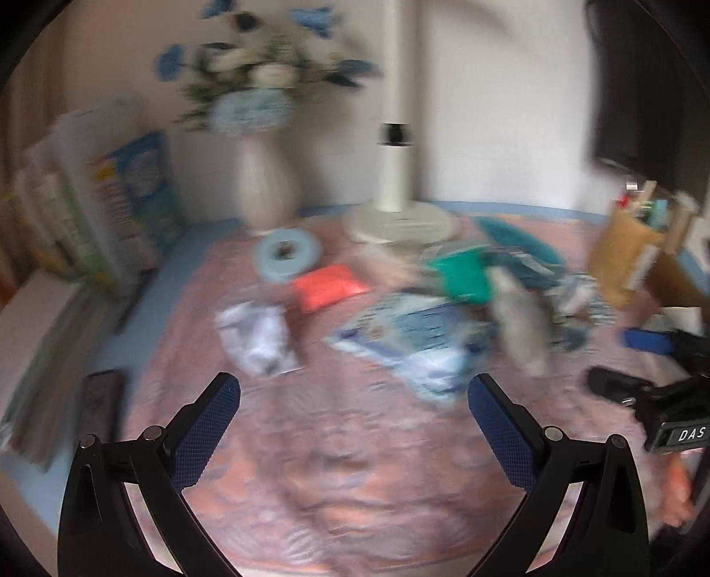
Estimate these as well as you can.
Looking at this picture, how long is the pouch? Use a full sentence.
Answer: Taking its longest dimension, the pouch measures about 6.0 cm.
